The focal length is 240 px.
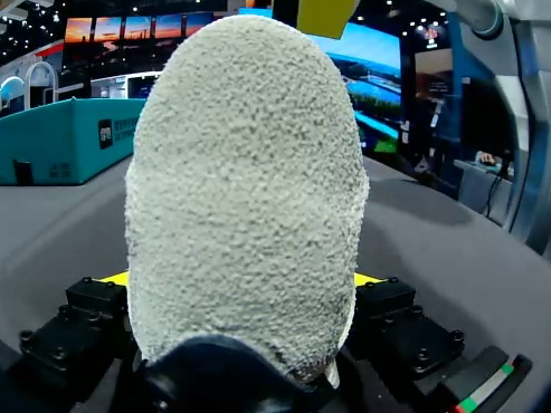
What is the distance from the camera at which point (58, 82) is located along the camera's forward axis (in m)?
3.114

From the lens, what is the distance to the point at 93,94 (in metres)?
3.614

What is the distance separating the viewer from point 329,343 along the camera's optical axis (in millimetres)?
59

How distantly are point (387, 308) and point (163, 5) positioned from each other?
19.421ft

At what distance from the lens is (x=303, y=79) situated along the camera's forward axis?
0.050 meters

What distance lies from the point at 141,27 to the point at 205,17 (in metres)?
1.452

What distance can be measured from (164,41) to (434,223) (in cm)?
550.4

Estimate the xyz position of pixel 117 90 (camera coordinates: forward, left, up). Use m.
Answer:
(3.811, 3.359, 2.452)

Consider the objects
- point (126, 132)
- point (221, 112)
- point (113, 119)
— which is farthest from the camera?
point (126, 132)

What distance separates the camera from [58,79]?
3089 millimetres

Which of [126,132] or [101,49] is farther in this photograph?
[101,49]

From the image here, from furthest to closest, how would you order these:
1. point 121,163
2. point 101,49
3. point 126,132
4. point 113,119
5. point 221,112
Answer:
point 101,49
point 126,132
point 121,163
point 113,119
point 221,112

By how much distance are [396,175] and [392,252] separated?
0.300m

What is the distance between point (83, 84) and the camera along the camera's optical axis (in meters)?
3.417

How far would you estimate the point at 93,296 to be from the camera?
0.196 ft

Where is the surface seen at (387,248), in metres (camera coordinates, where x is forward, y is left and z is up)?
(0.197, -0.102, -0.040)

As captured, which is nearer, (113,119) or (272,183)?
(272,183)

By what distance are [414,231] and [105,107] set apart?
1.737 feet

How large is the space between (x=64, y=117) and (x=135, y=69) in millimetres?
5166

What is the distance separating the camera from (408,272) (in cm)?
16.3

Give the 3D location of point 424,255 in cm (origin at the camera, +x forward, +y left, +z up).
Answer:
(18.4, -13.7, -4.7)

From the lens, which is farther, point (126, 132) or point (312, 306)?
point (126, 132)

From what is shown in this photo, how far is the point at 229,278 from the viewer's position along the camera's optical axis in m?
0.049
